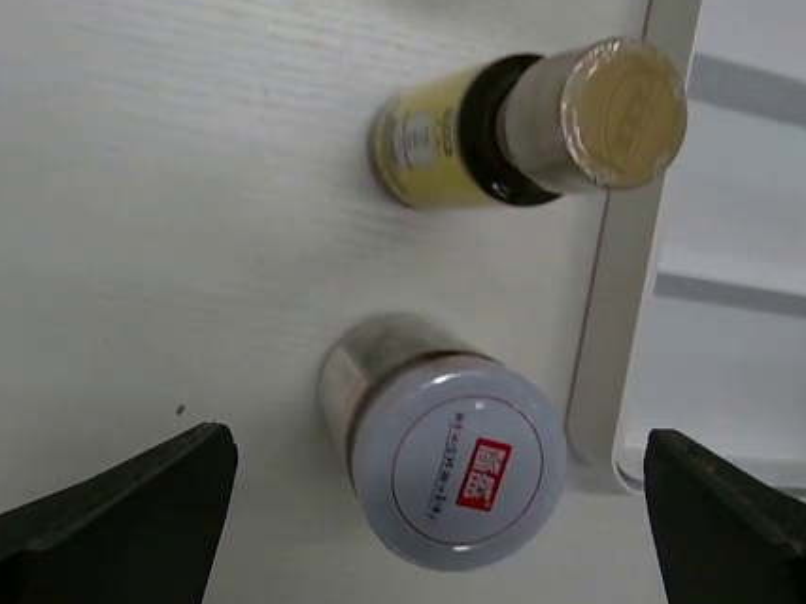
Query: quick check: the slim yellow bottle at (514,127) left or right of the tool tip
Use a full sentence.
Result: The lateral correction needed for the slim yellow bottle at (514,127) is to the right.
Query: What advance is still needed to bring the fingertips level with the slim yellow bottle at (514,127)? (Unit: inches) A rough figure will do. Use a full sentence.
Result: Along the gripper's pointing direction, the slim yellow bottle at (514,127) lies ahead of the fingertips by 2 inches.
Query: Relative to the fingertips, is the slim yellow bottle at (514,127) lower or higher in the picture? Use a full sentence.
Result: The slim yellow bottle at (514,127) is higher in the picture.
